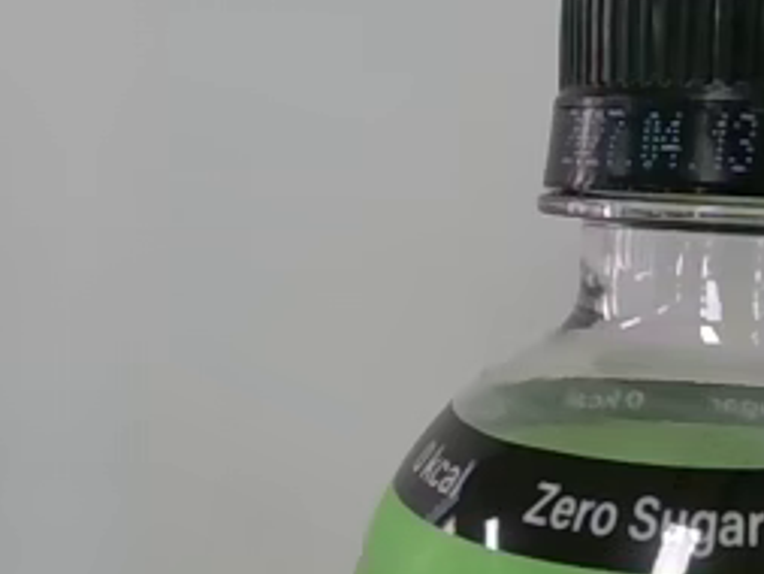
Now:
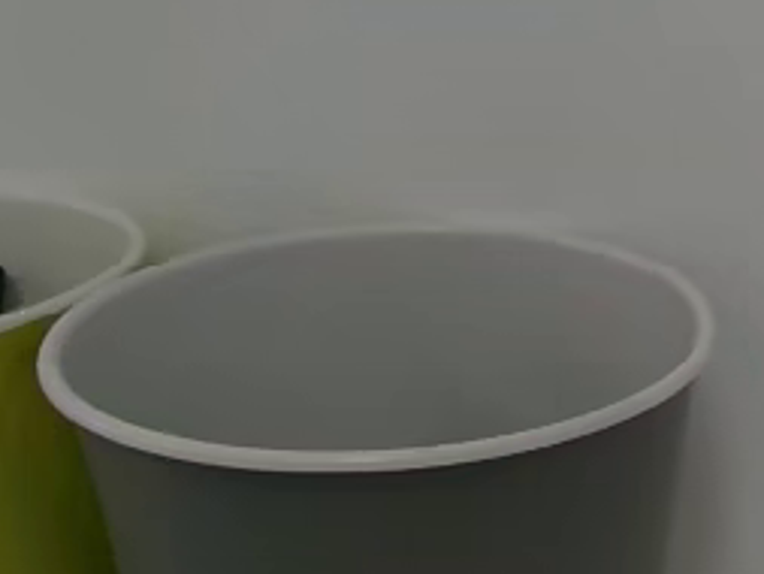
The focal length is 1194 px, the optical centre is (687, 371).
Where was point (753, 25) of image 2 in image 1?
out of view
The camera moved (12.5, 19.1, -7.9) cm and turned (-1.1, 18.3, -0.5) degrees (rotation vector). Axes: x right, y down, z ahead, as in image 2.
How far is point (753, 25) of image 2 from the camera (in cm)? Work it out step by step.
In image 1: out of view, so can't triangulate
Depth by eye ≈ 43.2 cm
